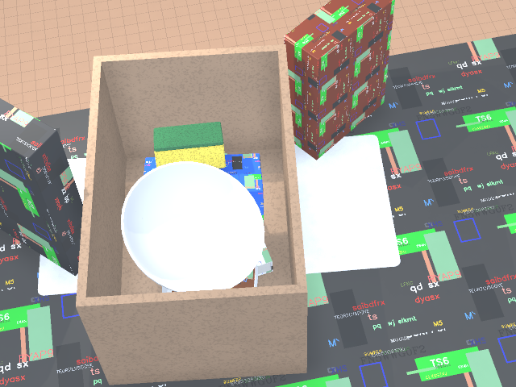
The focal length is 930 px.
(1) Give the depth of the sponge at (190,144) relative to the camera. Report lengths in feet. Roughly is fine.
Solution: 4 feet
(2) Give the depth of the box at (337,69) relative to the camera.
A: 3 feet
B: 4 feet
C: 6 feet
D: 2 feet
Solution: B: 4 feet
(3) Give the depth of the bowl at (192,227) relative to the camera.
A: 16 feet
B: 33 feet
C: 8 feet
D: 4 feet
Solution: D: 4 feet
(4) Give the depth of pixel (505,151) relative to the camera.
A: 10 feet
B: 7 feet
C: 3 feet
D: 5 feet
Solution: D: 5 feet
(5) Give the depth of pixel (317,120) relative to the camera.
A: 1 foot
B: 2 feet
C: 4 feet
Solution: C: 4 feet
